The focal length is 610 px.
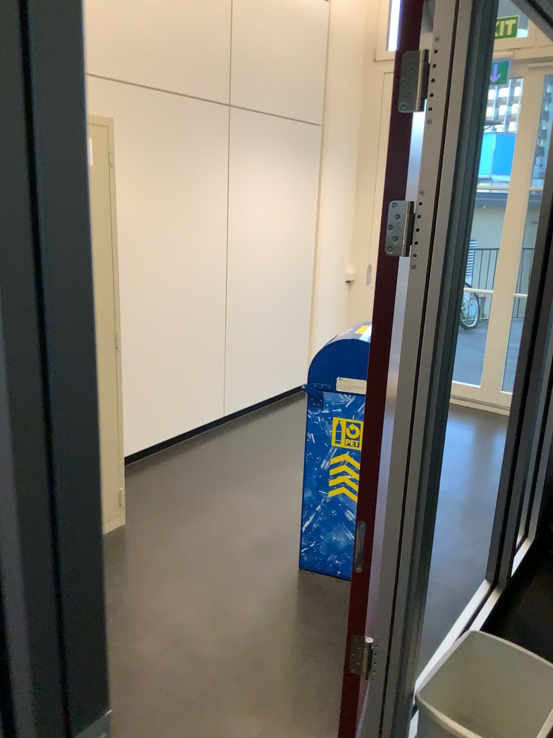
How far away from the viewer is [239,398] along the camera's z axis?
4.56 m

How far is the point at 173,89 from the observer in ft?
11.3

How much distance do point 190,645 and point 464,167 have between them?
1.86 meters

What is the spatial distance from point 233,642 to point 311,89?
12.5 ft

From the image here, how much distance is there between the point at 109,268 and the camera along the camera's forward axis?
2646mm

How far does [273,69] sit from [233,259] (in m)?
1.30

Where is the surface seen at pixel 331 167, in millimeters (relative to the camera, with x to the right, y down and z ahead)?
(444, -1537, 4871)

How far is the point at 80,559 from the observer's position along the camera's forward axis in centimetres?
61

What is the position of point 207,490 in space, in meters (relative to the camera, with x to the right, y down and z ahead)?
(-0.38, 0.72, 3.43)

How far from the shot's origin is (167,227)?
3578mm

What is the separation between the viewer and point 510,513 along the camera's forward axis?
2418 millimetres

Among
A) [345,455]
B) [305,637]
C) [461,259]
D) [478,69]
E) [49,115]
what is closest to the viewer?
[49,115]

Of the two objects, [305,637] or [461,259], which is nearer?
[461,259]

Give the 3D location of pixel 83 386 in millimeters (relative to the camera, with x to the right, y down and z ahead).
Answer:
(-178, 24, 570)

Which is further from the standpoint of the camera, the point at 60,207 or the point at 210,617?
the point at 210,617

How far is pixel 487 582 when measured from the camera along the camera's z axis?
2328 millimetres

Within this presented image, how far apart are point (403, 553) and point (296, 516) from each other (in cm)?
171

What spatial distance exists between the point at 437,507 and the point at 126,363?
1.88 m

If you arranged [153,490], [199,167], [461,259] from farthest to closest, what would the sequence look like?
[199,167], [153,490], [461,259]

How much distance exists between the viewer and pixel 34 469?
0.56m

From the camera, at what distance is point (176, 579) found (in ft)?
8.56

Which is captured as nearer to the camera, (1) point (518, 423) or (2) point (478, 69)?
(2) point (478, 69)

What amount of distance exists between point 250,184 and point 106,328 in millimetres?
1943
